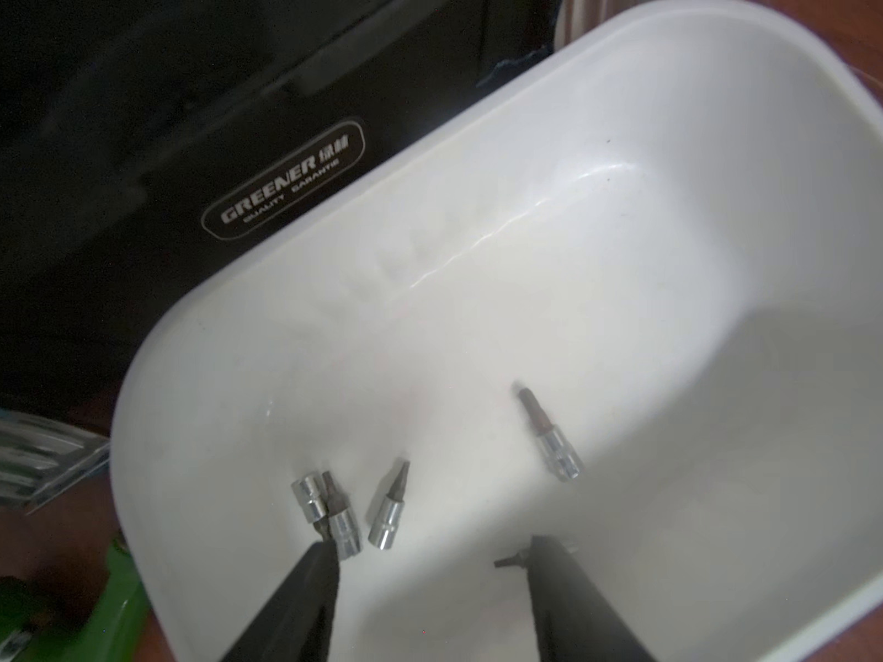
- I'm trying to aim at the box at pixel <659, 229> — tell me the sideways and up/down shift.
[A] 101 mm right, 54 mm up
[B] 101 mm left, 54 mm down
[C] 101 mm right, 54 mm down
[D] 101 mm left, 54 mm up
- A
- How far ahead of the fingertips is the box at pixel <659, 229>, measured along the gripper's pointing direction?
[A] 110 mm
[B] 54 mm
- A
